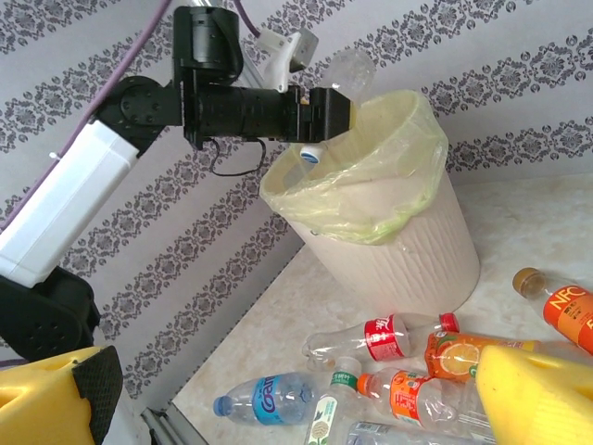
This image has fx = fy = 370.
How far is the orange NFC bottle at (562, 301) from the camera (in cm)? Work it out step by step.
Actual span ~ 5.5 cm
Edge pixels: (548, 322), (575, 283)
Apparent span = sqrt((575 - 548)**2 + (322 - 283)**2) = 47 px
Depth = focal length * actual span / apparent span = 370 * 5.5 / 47 = 43.3 cm
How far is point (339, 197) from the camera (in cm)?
43.2
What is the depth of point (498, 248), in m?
0.602
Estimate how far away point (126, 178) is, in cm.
78.7
